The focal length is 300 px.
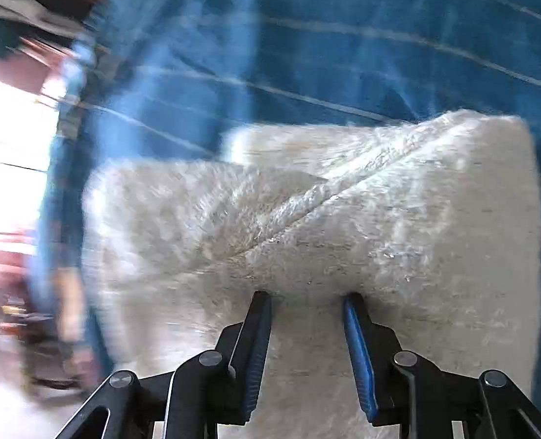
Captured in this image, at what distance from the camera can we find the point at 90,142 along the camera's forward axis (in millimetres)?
345

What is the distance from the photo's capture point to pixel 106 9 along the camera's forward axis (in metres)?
0.38

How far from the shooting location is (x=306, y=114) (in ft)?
0.64

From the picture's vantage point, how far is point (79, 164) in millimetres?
354

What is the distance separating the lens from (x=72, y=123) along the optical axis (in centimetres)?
36.7

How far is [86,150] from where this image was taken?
350 mm
